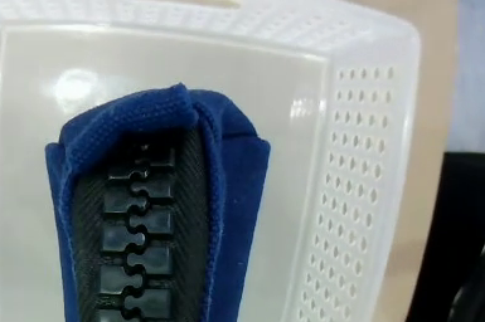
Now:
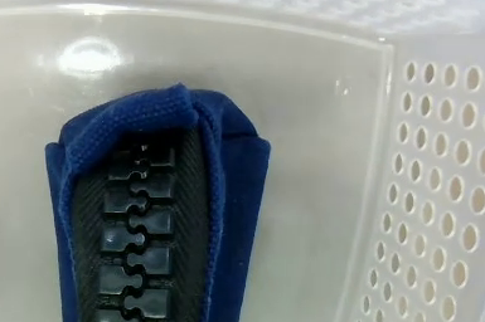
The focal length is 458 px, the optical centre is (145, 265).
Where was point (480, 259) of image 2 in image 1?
[383, 182]
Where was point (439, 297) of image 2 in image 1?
[361, 213]
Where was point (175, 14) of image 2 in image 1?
[182, 37]
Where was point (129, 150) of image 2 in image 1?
on the gripper
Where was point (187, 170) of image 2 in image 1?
on the gripper
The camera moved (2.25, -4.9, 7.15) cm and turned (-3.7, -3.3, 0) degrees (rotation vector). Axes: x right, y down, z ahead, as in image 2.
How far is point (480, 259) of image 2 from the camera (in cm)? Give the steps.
In image 1: (383, 182)
Lens distortion: too large to triangulate
Depth ≈ 10.9 cm
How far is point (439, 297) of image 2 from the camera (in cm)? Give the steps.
In image 1: (361, 213)
Lens distortion: too large to triangulate
Depth ≈ 12.7 cm
